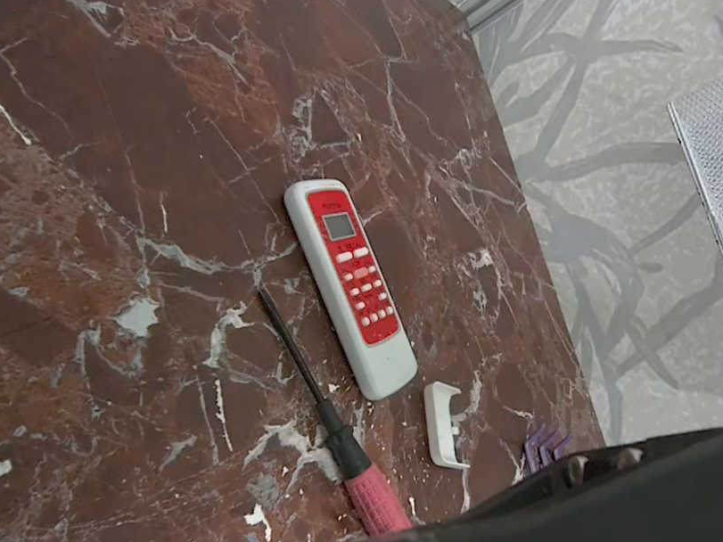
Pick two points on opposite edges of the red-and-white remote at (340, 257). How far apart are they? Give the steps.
True span ≈ 13.3 cm
Endpoints: (309, 181), (396, 391)
Apparent span = √((396 − 309)² + (391 − 181)²) = 227 px
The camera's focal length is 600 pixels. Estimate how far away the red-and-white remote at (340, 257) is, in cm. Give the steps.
Depth = focal length × true span ÷ apparent span = 600 × 13.3 ÷ 227 = 35.2 cm
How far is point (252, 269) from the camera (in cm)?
32.8
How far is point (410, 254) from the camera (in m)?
0.479
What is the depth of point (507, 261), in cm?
65.0
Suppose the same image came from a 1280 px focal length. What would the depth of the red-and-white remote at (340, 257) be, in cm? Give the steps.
Depth = focal length × true span ÷ apparent span = 1280 × 13.3 ÷ 227 = 75.0 cm
